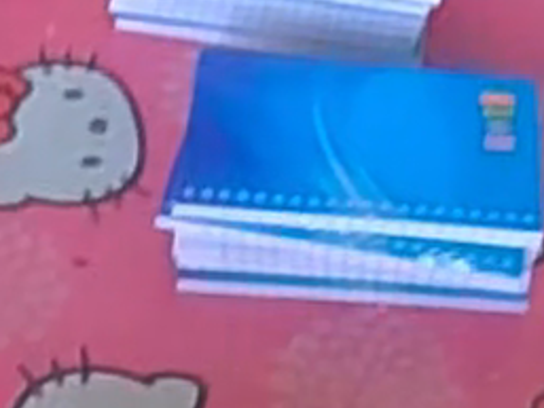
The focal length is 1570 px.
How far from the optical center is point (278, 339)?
1.888 feet

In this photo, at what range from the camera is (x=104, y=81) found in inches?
25.97

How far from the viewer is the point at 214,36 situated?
673mm

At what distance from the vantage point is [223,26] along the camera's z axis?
2.195 ft

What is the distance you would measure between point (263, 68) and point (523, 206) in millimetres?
114

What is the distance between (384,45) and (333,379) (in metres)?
0.167

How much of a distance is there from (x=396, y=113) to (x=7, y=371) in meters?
0.171

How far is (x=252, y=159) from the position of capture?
0.568m

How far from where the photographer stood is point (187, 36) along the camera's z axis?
675mm

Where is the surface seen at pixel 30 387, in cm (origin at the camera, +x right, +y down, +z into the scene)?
(-8.5, 6.5, 55.9)

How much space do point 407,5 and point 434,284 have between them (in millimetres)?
152

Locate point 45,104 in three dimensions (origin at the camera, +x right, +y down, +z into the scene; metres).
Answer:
(-0.093, -0.041, 0.652)

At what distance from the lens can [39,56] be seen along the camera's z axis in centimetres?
67.2

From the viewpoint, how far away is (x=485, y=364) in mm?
571

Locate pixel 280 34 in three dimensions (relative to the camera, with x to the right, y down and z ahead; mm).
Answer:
(4, -72, 669)

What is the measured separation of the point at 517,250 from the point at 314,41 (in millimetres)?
162

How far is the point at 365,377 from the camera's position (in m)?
0.566

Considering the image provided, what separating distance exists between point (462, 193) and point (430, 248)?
0.087 ft
